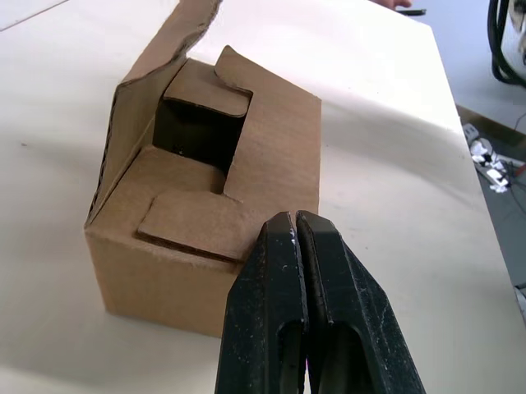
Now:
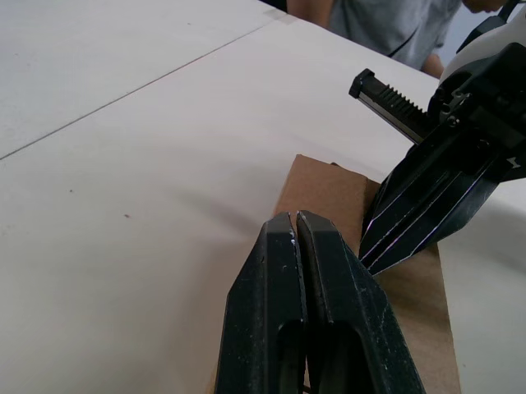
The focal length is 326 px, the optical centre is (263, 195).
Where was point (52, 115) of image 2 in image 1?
out of view
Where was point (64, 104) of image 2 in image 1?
out of view
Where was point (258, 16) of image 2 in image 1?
out of view
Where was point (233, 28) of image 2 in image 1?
out of view
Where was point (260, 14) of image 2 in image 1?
out of view
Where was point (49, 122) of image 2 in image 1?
out of view
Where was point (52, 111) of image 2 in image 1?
out of view
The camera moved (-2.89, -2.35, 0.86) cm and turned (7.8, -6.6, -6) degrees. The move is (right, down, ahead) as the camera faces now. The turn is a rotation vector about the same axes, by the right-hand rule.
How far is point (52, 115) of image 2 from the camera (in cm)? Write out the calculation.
Same point in image 1: out of view, so can't triangulate
Estimated depth ≈ 22.6 cm
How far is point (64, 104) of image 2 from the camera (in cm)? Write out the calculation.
Same point in image 1: out of view, so can't triangulate
Estimated depth ≈ 23.6 cm
